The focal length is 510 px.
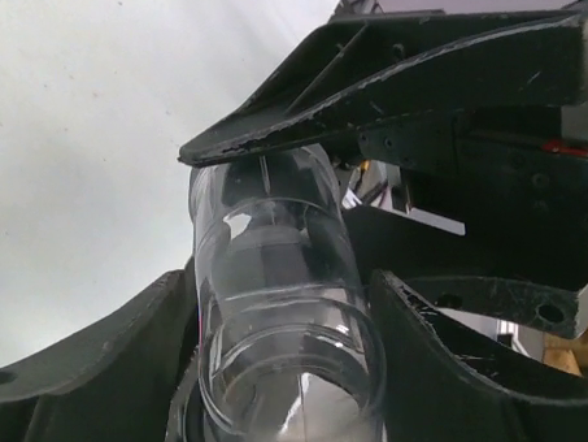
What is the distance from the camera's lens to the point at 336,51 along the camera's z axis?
17.6 cm

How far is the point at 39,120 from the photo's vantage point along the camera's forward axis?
331mm

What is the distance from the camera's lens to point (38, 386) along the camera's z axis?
0.070 meters

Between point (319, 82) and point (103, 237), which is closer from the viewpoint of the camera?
point (319, 82)

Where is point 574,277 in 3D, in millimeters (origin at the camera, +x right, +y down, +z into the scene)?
(88, 18, 160)

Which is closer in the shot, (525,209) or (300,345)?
(300,345)

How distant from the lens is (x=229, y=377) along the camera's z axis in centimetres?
12.3

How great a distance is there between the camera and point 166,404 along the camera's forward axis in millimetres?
122

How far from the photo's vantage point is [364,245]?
187mm

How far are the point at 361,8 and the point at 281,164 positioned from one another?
661mm

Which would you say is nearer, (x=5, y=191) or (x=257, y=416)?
(x=257, y=416)

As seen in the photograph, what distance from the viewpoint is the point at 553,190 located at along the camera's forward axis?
0.160 meters

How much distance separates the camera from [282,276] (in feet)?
0.460

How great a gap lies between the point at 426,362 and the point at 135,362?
53 millimetres

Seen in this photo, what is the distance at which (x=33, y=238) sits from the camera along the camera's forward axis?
1.019 ft

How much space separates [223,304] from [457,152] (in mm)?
102

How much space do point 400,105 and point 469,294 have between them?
0.234ft

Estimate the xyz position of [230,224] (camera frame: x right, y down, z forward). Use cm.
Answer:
(-2.0, 0.1, 16.0)

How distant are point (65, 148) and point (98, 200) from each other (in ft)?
0.135

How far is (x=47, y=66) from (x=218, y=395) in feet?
1.006

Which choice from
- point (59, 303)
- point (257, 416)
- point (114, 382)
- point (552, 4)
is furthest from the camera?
point (552, 4)

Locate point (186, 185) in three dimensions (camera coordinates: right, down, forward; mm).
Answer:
(-89, -29, 414)

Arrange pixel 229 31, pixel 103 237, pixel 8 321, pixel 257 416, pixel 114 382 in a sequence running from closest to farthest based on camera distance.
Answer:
1. pixel 114 382
2. pixel 257 416
3. pixel 8 321
4. pixel 103 237
5. pixel 229 31
